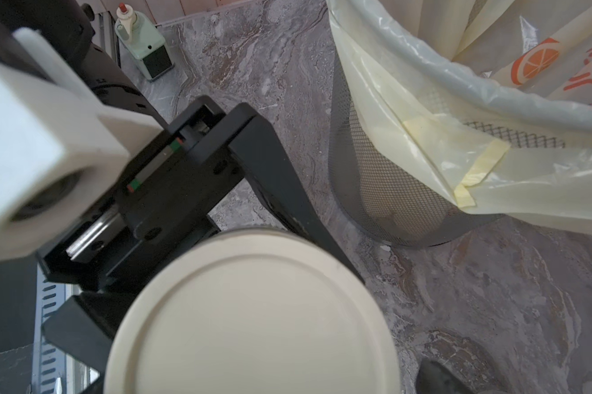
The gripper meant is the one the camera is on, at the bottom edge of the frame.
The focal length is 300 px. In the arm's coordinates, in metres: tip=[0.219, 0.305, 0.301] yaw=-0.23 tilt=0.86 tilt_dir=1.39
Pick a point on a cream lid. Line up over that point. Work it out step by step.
Cream lid: pixel (251, 363)
Going straight down, the gripper lands at: (279, 380)
Gap right in the picture ≈ -0.007 m
Gap up in the picture ≈ 0.004 m
Picture right, in the arm's axes = (cos(yaw), sin(yaw)) = (cos(-0.23), sin(-0.23)) = (0.974, -0.228)
Picture up, in the arm's axes = (-sin(yaw), cos(yaw)) = (0.228, 0.974)
Move = gap right · picture right + gap up · picture up = -0.007 · (0.974, -0.228) + 0.004 · (0.228, 0.974) = (-0.006, 0.005) m
Goal = tip + move = (0.219, 0.305) + (-0.006, 0.005) = (0.213, 0.310) m
Length of the move = √((-0.006)² + 0.005²) = 0.008 m
Already lined up (within 0.02 m)? 0.008 < 0.02, so yes
